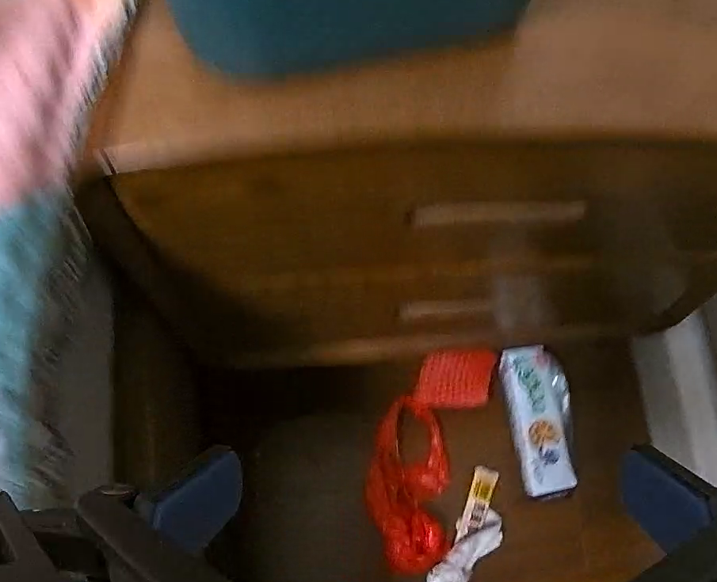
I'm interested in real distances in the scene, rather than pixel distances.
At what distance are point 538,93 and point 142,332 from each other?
36.4cm

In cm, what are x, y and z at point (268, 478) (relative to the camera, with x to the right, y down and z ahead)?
(-10.1, 20.4, 62.1)

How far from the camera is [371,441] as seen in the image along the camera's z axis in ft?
2.099

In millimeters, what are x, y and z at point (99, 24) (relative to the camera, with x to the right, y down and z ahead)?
(-158, -158, 303)

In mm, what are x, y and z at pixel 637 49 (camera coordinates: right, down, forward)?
(163, -147, 305)

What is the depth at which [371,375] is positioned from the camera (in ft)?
2.201

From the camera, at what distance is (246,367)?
64.9 cm

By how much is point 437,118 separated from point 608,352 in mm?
488

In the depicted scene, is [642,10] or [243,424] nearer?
[642,10]

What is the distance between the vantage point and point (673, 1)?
1.027ft

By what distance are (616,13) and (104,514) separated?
1.204 ft

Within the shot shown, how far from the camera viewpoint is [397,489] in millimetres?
611

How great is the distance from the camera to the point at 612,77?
30.5 centimetres

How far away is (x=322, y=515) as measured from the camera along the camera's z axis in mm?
605

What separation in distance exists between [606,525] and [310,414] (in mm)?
364

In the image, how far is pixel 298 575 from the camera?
1.893 ft

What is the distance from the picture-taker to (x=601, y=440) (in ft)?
2.101

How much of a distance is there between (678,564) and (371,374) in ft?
2.008
